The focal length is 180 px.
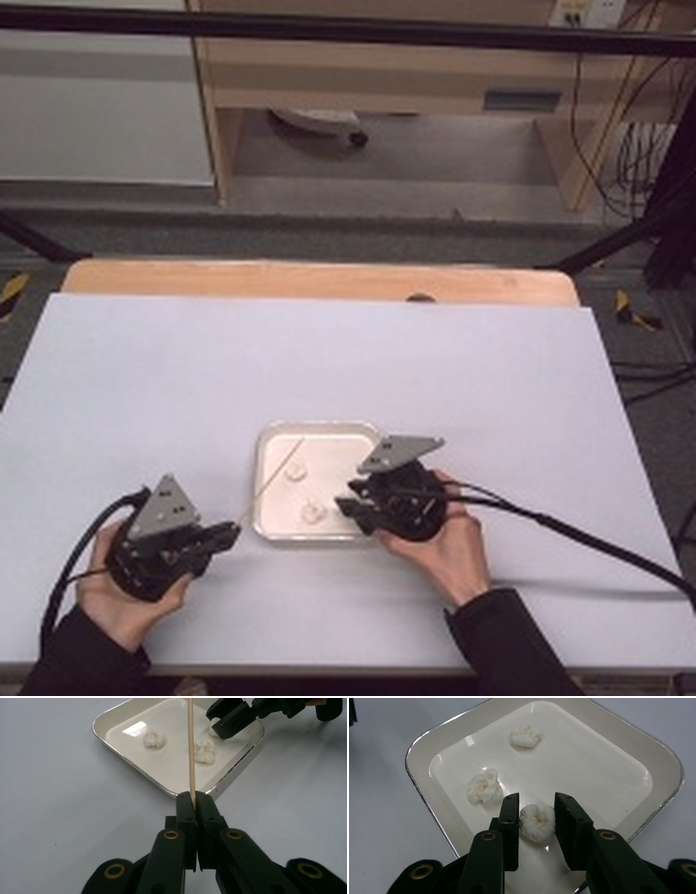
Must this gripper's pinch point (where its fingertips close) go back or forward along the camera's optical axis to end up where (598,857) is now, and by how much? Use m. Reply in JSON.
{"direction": "back", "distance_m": 0.054}

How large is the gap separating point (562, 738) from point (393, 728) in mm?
161

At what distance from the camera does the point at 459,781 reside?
13.5 centimetres

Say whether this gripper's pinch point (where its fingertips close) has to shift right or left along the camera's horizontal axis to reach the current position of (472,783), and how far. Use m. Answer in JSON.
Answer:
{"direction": "left", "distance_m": 0.043}

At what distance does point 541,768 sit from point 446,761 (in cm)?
7.8

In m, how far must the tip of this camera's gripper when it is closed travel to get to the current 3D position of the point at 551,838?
0.02

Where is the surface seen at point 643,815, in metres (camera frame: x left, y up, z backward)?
(-0.071, -0.011, -0.103)

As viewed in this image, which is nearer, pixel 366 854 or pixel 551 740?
pixel 366 854

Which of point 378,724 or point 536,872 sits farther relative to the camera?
point 378,724

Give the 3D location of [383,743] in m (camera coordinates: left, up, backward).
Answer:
(0.127, 0.048, -0.162)

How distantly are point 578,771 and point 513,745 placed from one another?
57mm

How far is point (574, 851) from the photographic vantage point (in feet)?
0.23

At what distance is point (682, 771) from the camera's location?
10.9 cm

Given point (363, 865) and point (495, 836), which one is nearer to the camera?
point (495, 836)

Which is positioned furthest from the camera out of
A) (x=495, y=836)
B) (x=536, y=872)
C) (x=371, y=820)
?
(x=371, y=820)

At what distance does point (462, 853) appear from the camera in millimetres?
103

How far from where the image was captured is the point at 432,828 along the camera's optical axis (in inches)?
4.72

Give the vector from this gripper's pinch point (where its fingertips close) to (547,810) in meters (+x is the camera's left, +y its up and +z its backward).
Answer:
(-0.004, -0.001, 0.022)

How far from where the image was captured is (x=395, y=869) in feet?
0.35

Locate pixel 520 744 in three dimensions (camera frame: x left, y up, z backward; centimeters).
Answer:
(0.1, 4.0, -13.9)

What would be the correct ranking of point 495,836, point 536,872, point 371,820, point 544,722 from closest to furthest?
point 495,836
point 536,872
point 371,820
point 544,722

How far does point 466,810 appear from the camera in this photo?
12.3 cm

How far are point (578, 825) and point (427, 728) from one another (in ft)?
0.55

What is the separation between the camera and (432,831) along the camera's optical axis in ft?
0.39

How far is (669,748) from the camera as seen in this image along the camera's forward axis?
0.12 meters

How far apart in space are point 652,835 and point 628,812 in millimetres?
19

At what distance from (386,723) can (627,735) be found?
0.22 m
